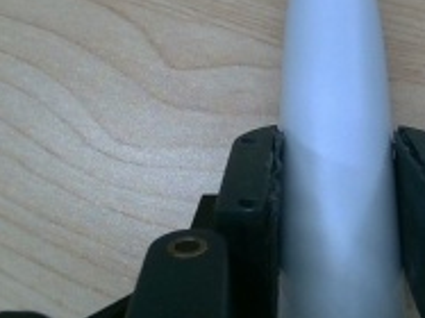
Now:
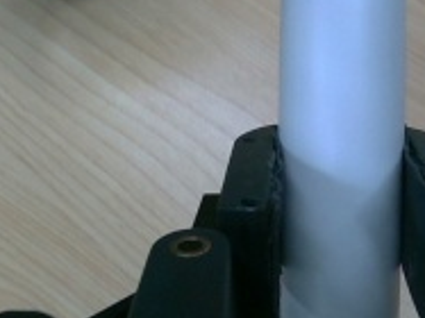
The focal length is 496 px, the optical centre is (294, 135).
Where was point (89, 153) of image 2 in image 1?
out of view
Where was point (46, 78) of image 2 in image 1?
out of view
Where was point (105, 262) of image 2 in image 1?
out of view
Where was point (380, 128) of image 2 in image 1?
moved
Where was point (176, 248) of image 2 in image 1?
on the gripper
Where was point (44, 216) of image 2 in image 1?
out of view
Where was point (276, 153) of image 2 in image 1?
on the gripper
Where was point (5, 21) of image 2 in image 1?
out of view
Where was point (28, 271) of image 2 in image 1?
out of view
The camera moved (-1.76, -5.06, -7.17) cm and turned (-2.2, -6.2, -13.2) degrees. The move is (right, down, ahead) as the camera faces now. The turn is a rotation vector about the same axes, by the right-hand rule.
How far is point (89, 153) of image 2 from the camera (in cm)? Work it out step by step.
Same point in image 1: out of view, so can't triangulate
Depth by eye ~ 22.8 cm
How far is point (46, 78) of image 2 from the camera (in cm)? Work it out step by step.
Same point in image 1: out of view, so can't triangulate
Depth by eye ~ 24.7 cm
